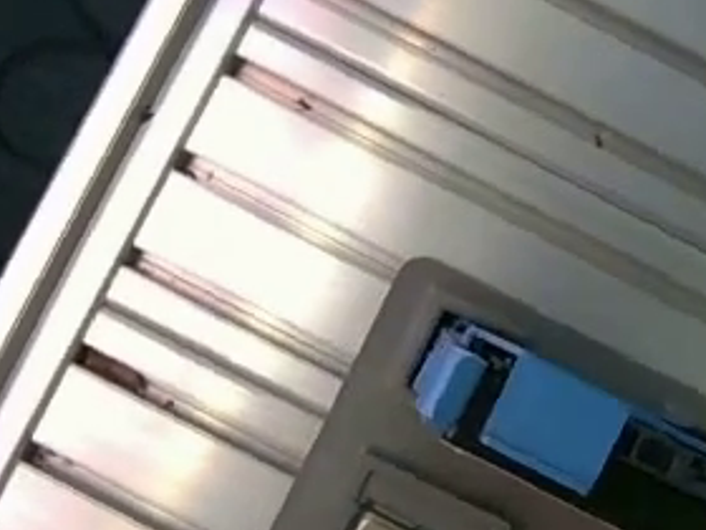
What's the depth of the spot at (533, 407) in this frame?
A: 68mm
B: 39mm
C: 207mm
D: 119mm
C

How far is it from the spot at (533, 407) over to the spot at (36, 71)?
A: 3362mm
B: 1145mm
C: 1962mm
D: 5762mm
B

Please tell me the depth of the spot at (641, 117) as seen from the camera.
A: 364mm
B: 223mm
A

